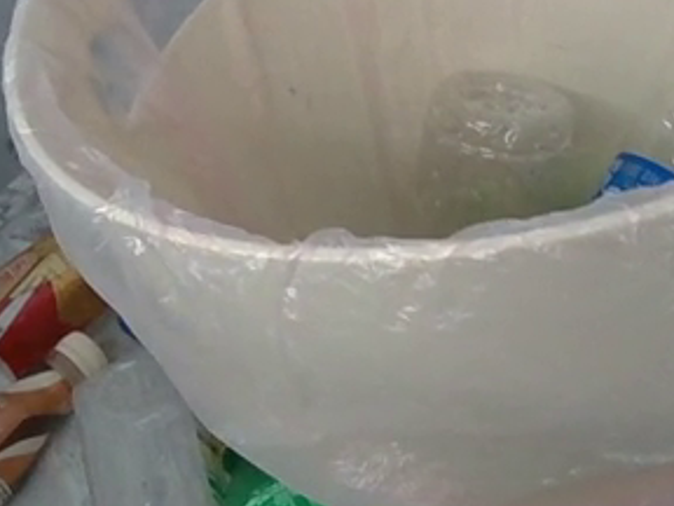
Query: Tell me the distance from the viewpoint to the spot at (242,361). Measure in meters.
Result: 0.165 m.
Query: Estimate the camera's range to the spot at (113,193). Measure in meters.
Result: 0.178 m.
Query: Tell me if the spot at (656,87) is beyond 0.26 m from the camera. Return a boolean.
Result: True
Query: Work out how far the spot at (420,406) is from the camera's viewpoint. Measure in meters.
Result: 0.161 m.
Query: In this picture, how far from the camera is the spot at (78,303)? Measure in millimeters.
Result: 574 mm.
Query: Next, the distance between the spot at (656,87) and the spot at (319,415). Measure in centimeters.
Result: 28.5 cm.
